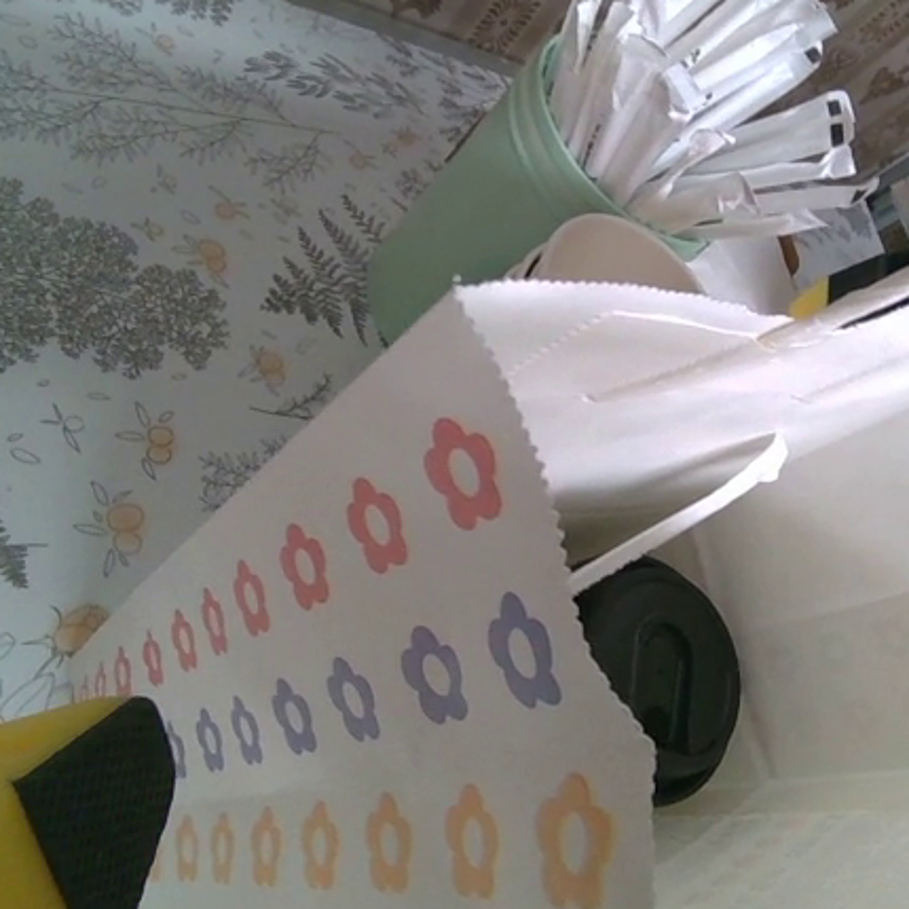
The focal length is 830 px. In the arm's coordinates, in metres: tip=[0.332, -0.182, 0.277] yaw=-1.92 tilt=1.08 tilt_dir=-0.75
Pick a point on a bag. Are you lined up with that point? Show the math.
Bag: at (398, 620)
Going straight down, the gripper lands at: (554, 734)
Offset right in the image ≈ -0.008 m
Offset up in the image ≈ 0.018 m
Image right, in the arm's axes = (cos(yaw), sin(yaw)) = (cos(-1.92), sin(-1.92)) = (-0.342, -0.940)
Image up, in the arm's axes = (-sin(yaw), cos(yaw)) = (0.940, -0.342)
Move = offset right * image right + offset up * image up = -0.008 * (-0.342, -0.940) + 0.018 * (0.940, -0.342) = (0.020, 0.001) m
New position = tip + move = (0.332, -0.182) + (0.020, 0.001) = (0.352, -0.181) m
Length of the move = sqrt(0.020^2 + 0.001^2) = 0.02002 m
Lined up (within 0.02 m)? 0.02002 >= 0.02, so no
